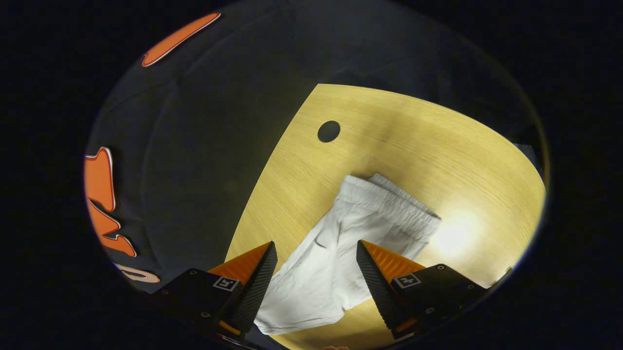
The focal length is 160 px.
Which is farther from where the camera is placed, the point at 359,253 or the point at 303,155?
the point at 303,155

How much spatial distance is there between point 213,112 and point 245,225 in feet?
1.207

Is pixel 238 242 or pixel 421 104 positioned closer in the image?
pixel 421 104

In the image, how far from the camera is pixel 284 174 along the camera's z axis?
0.373 m

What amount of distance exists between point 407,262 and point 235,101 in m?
0.369

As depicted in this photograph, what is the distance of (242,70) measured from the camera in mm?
207

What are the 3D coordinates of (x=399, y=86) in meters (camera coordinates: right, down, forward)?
(0.295, -0.356, 0.379)

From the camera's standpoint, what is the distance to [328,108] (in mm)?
343

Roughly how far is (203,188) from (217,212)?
105mm

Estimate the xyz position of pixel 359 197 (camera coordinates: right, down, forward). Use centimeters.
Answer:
(7.1, 3.1, 22.7)

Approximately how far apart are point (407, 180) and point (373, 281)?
17.7 cm

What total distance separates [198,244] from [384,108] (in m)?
0.654

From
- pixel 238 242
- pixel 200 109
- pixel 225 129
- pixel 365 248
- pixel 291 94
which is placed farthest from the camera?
pixel 238 242

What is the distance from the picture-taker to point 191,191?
0.893ft

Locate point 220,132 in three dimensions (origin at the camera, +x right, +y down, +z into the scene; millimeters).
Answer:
(-186, -107, 262)

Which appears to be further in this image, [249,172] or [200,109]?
[249,172]

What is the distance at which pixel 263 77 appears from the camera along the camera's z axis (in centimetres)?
24.9

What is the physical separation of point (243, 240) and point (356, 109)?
0.514 m

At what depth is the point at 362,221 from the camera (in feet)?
0.725

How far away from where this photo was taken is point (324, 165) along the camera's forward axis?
30.8 centimetres

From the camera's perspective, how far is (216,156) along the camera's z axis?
0.284 m

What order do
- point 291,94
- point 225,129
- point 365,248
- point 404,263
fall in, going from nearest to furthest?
1. point 404,263
2. point 365,248
3. point 225,129
4. point 291,94

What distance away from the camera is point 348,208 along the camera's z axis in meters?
0.238
